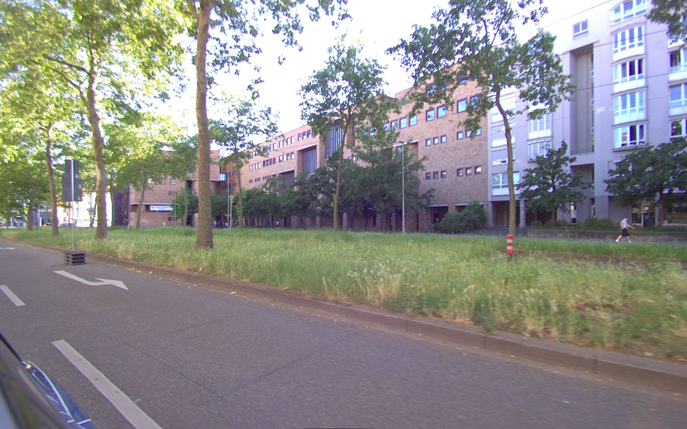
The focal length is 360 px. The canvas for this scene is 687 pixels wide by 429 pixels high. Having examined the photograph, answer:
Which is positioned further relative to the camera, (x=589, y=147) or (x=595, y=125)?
(x=589, y=147)

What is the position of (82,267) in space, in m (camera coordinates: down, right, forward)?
(1.79, -8.66, 12.11)

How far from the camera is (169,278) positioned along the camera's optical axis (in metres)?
9.14

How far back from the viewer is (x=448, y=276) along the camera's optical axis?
7056mm

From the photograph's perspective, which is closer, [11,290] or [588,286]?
[588,286]

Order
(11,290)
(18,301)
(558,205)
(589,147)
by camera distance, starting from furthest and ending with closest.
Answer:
1. (589,147)
2. (558,205)
3. (11,290)
4. (18,301)

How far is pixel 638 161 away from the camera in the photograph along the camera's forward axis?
2511cm

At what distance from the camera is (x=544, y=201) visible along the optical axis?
29.7m

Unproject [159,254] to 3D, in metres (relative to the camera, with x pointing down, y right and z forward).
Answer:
(1.51, -6.68, 13.30)

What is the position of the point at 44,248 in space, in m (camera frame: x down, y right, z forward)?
(2.01, -17.05, 20.74)

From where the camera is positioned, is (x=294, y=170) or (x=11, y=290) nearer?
(x=11, y=290)

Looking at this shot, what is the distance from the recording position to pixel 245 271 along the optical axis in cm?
828

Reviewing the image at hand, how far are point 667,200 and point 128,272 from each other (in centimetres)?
3332

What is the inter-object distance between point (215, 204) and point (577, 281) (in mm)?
51541

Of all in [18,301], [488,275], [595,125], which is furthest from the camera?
[595,125]

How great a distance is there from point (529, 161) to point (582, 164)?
4.76 meters

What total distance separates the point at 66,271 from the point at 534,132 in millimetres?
39108

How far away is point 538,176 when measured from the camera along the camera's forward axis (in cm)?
3033

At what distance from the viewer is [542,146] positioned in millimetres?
35578

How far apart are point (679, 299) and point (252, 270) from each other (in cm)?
752

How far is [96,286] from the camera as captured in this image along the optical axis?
8.66m

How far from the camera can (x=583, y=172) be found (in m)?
34.7

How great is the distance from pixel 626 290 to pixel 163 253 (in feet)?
44.4
